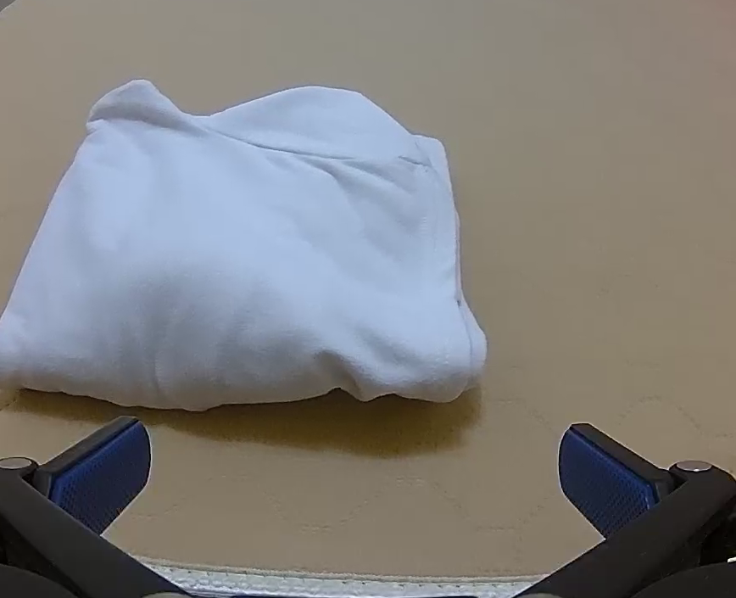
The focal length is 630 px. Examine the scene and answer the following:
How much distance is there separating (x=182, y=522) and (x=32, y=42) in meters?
0.74

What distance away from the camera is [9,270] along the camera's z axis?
1.373ft

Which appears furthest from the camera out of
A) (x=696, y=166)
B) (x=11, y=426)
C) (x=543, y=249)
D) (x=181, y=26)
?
(x=181, y=26)

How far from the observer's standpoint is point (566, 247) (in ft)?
1.38

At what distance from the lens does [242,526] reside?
291 millimetres

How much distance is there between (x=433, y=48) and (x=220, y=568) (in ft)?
1.84

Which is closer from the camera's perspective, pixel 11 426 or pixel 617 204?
pixel 11 426

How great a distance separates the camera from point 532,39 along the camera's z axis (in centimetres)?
67.0

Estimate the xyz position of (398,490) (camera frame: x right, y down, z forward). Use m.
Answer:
(0.015, 0.094, 0.303)

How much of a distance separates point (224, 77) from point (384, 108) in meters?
0.18

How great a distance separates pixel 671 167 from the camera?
49.2 cm

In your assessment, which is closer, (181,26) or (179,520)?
(179,520)

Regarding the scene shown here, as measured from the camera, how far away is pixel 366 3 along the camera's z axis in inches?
29.68

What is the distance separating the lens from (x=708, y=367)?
348 millimetres

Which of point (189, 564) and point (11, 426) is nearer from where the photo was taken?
point (189, 564)

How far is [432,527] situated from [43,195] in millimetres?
406

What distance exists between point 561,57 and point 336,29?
0.846 feet

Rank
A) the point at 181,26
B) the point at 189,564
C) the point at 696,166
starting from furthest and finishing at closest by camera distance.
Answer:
the point at 181,26, the point at 696,166, the point at 189,564

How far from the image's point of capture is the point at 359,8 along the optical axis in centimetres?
74.3

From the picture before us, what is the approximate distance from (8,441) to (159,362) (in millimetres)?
113

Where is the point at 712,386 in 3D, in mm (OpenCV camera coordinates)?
(205, 53, 338)

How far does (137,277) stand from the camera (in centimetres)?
30.9

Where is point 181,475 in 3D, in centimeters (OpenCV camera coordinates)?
(-9.5, 9.0, 30.8)
